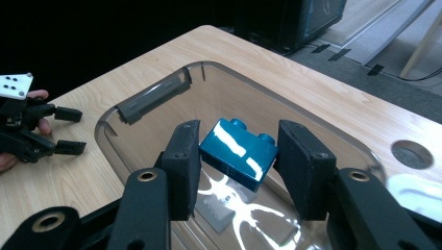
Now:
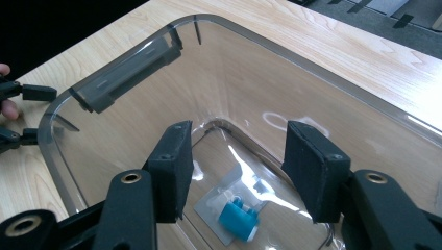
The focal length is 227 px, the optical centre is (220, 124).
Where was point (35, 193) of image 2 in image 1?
[61, 194]
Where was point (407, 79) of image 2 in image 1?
[358, 113]
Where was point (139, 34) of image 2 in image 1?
[151, 72]
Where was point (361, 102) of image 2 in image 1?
[306, 119]
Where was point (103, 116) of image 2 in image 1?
[132, 128]
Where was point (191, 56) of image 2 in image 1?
[195, 90]
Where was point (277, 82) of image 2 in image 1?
[257, 108]
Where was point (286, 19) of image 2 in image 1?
[269, 65]
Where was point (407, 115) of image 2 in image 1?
[331, 126]
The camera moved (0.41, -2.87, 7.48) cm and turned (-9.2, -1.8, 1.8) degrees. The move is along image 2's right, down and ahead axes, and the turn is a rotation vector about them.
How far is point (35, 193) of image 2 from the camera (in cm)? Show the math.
Match in image 1: (61, 194)
Lens distortion: small
Corrected for the turn = (61, 194) rotated by (9.2, 1.8, -1.8) degrees = (78, 159)
Parallax in x = 78 - 35 = 43 px
Pixels from centre = 78 - 220 = -142 px
Depth = (focal length * move right - pixels from centre * move ahead) / parallax = (227 * 0.41 - (-142) * 7.48) / 43 = (93.07 - (-1062.16)) / 43 = 1155.23 / 43 = 26.9 cm
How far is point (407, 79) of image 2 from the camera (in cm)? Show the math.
Match in image 1: (358, 113)
Lens distortion: small
Corrected for the turn = (358, 113) rotated by (9.2, 1.8, -1.8) degrees = (370, 71)
Parallax in x = 370 - 407 = -37 px
Pixels from centre = 370 - 220 = 150 px
Depth = (focal length * move right - pixels from centre * move ahead) / parallax = (227 * 0.41 - 150 * 7.48) / (-37) = (93.07 - 1122) / (-37) = -1028.93 / (-37) = 27.8 cm
